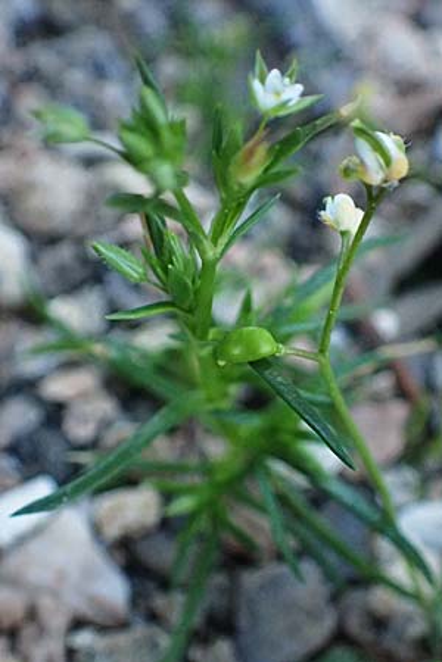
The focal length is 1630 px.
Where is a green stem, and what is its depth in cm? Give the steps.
Position in the image: (327, 365)
Endpoints: (369, 189), (392, 518)
Size in the image = √((392 - 369)² + (518 - 189)²) = 330 px
Physical size ≈ 2.4 cm
Distance from the camera = focal length · physical size / size in the image = 1630 · 2.4 / 330 = 11.9 cm
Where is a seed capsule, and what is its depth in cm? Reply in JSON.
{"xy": [246, 346], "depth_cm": 11.1}
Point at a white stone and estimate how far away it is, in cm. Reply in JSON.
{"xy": [127, 512], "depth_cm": 14.3}
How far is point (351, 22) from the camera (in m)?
0.197
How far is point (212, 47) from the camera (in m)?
0.183
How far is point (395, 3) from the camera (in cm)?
20.3
